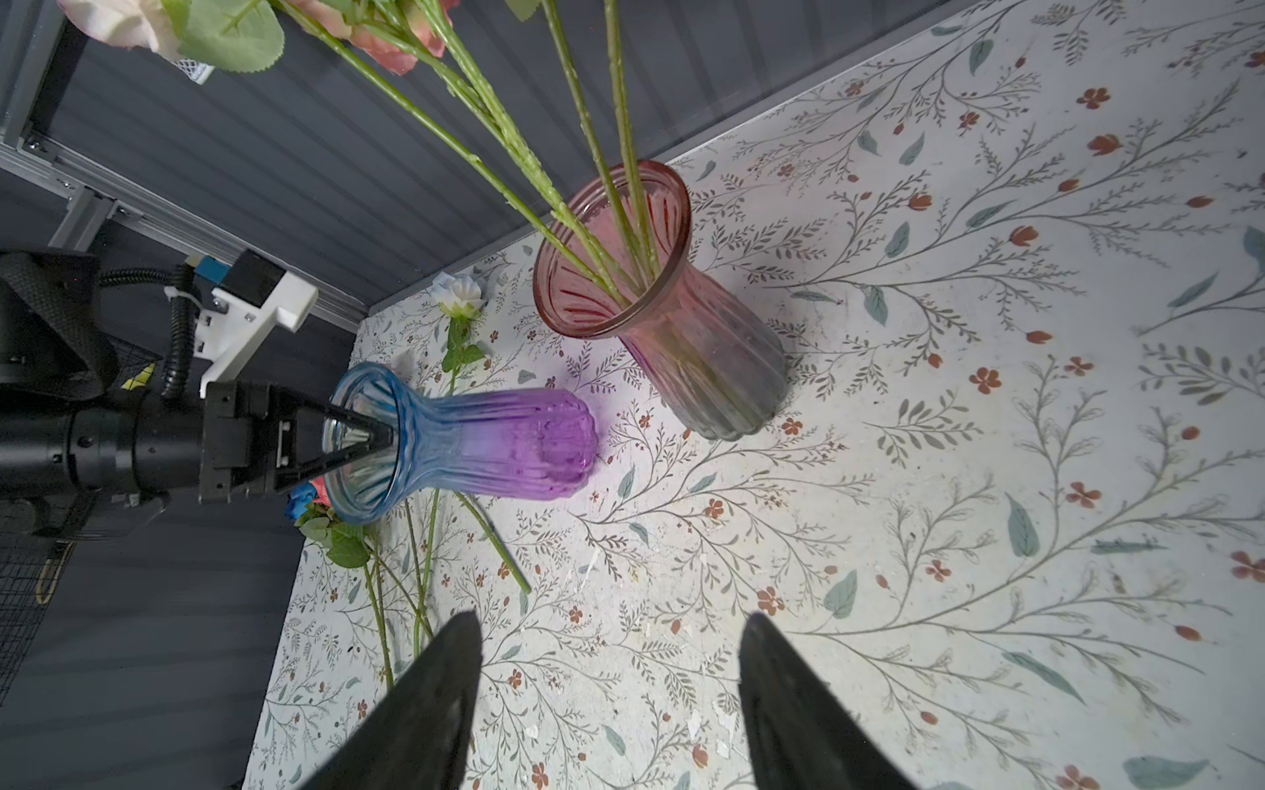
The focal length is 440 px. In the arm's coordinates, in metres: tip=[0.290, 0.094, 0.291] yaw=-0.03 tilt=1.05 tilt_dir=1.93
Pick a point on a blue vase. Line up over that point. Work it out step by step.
Blue vase: at (492, 446)
Where the gripper would land: (824, 626)
Error right in the picture ≈ -0.201 m
Error up in the picture ≈ 0.121 m
Picture right, in the arm's axes = (cos(yaw), sin(yaw)) = (cos(-0.03), sin(-0.03)) = (1.000, -0.030)
Picture up, in the arm's axes = (-sin(yaw), cos(yaw)) = (0.030, 1.000)
Move = error right × picture right + error up × picture up = -0.201 × (1.000, -0.030) + 0.121 × (0.030, 1.000) = (-0.197, 0.127) m
Goal = tip + move = (0.290, 0.094) + (-0.197, 0.127) = (0.093, 0.221) m
Distance to move = √((-0.197)² + 0.127²) = 0.234 m
Lined up to begin with (within 0.02 m)? 0.234 ≥ 0.02, so no
